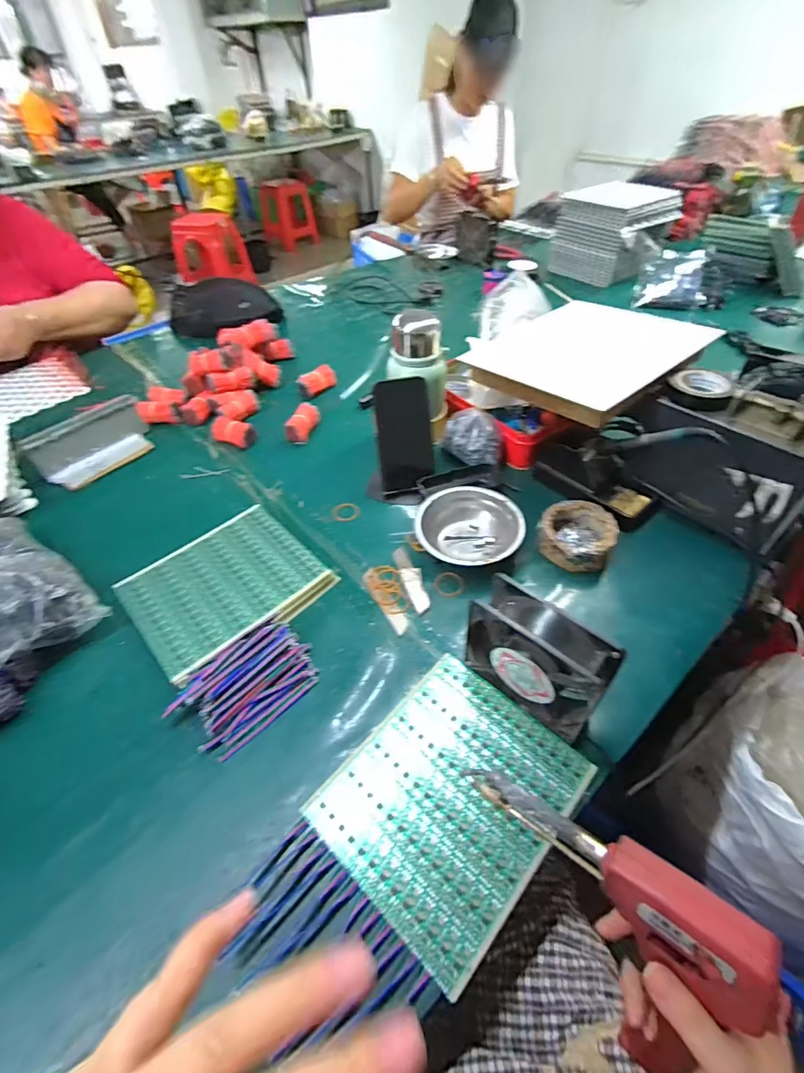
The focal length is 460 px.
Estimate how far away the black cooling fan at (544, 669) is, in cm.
39.6
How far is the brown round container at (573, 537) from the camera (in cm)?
54.9
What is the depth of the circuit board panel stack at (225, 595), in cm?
53.6
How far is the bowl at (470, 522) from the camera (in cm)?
55.5
